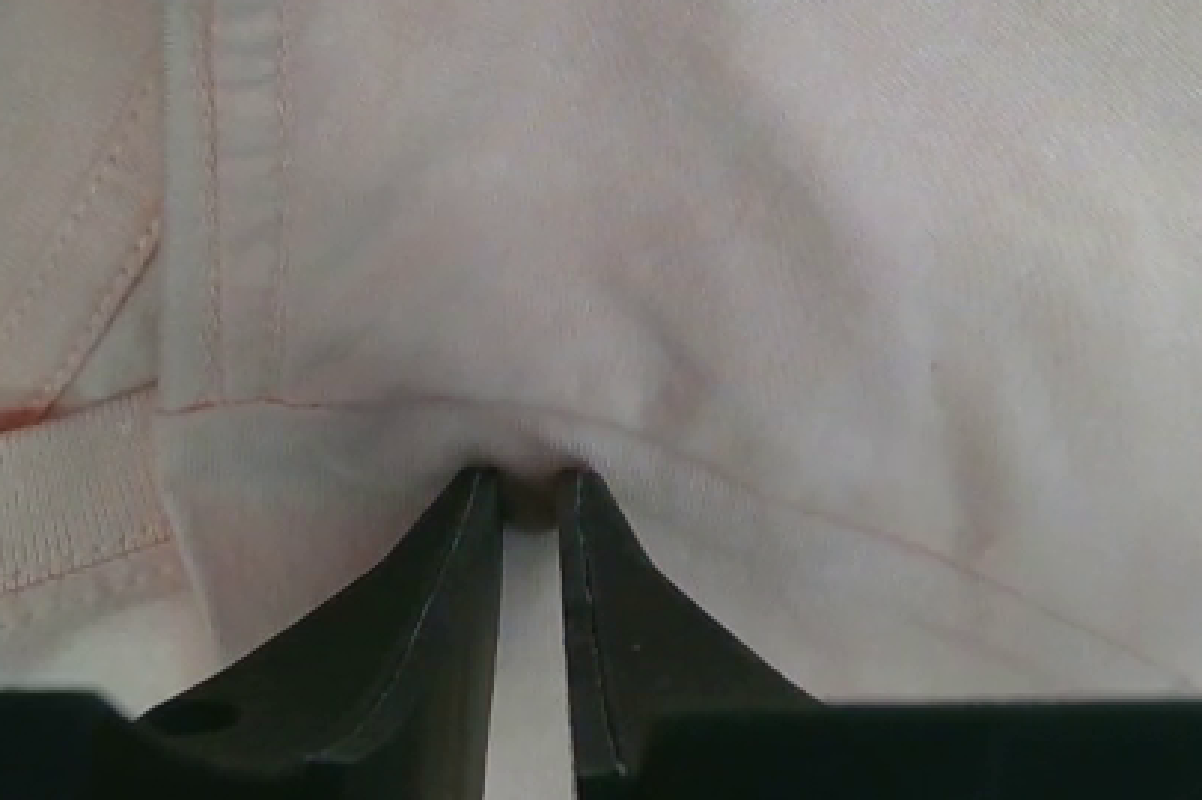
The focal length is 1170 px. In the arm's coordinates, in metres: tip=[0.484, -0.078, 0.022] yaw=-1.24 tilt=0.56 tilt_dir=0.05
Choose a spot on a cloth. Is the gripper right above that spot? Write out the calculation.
Cloth: pixel (897, 90)
Going straight down, the gripper lands at: (525, 493)
Error right in the picture ≈ 0.045 m
Error up in the picture ≈ 0.050 m
Picture right, in the arm's axes = (cos(yaw), sin(yaw)) = (cos(-1.24), sin(-1.24)) = (0.325, -0.946)
Picture up, in the arm's axes = (-sin(yaw), cos(yaw)) = (0.946, 0.325)
Move = error right * picture right + error up * picture up = 0.045 * (0.325, -0.946) + 0.050 * (0.946, 0.325) = (0.062, -0.026) m
Target = tip + move = (0.484, -0.078) + (0.062, -0.026) = (0.546, -0.104) m
Length of the move = sqrt(0.062^2 + (-0.026)^2) = 0.067 m
Lined up (within 0.02 m)? 0.067 >= 0.02, so no
